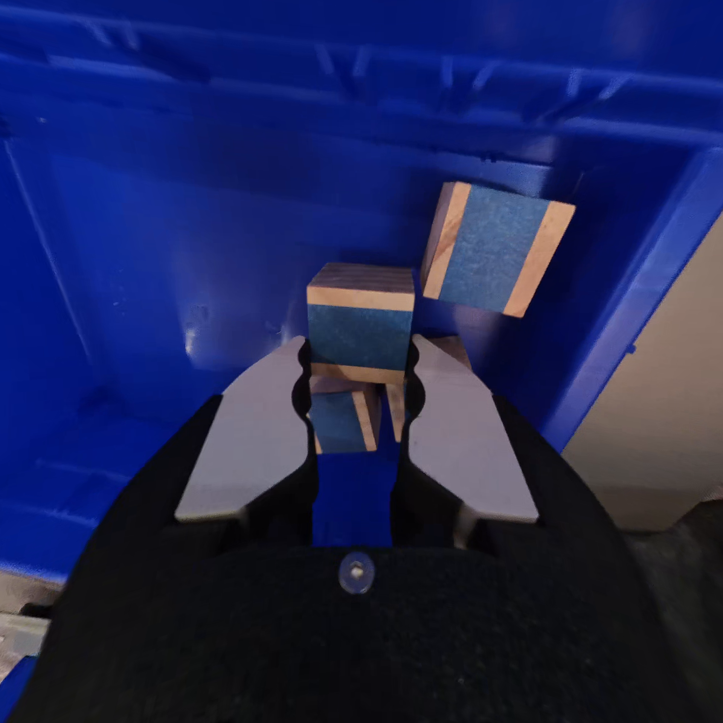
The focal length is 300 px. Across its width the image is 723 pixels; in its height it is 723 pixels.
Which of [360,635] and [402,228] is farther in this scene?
[402,228]

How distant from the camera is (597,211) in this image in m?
0.111

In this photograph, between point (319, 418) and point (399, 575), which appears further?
point (319, 418)

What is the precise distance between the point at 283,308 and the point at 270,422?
0.101 m

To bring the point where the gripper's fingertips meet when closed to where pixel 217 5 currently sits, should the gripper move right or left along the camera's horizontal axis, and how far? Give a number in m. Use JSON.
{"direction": "left", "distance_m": 0.022}

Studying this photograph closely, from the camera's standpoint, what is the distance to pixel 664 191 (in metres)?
0.086

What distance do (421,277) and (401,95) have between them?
7.1 cm

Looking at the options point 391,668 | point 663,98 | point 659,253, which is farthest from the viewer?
point 659,253

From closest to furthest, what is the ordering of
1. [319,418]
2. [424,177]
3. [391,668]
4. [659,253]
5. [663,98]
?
[391,668], [663,98], [659,253], [424,177], [319,418]

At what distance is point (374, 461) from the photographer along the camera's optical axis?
21.5 cm

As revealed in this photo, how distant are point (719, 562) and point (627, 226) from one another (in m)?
0.267

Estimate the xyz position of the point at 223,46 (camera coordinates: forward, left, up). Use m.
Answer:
(0.062, 0.028, 0.064)

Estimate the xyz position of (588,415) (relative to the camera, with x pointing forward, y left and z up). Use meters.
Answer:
(0.179, -0.133, -0.032)

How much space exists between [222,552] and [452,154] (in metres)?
0.151

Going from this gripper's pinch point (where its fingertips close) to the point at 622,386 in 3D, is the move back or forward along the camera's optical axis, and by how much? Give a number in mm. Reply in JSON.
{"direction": "forward", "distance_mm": 23}

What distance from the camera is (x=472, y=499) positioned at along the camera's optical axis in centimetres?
6.3

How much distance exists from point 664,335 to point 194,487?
208 mm

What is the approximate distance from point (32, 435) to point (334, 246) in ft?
0.702

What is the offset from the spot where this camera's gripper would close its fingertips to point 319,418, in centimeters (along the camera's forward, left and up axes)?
(1.1, 2.0, -3.8)

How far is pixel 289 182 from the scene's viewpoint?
0.454 feet

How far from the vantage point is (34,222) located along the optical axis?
6.44 inches

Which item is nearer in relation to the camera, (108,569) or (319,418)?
(108,569)

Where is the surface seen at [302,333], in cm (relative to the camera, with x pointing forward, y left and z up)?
(17.6, 3.4, 1.6)

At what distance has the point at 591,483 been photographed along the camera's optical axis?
0.203 metres

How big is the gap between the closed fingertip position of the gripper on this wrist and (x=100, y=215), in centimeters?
15.1

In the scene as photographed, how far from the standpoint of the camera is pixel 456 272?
0.362 feet

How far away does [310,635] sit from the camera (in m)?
0.043
